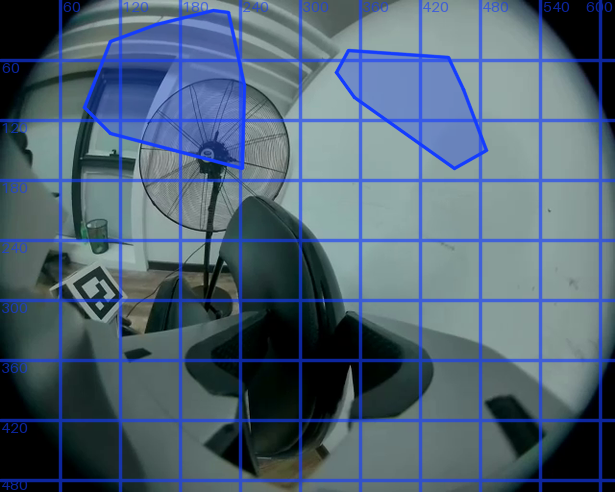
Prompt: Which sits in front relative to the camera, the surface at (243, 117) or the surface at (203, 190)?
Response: surface at (243, 117)

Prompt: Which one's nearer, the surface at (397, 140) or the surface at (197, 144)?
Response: surface at (397, 140)

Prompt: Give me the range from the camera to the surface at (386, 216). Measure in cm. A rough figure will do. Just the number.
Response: 33

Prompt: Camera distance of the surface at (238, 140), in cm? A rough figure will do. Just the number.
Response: 60

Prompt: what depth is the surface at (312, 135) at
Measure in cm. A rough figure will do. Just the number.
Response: 65

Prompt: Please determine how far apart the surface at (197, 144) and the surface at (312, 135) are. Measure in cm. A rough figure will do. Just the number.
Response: 59

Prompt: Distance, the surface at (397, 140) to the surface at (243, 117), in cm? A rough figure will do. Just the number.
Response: 69

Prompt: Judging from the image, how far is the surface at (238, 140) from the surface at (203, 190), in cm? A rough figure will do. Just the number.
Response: 33

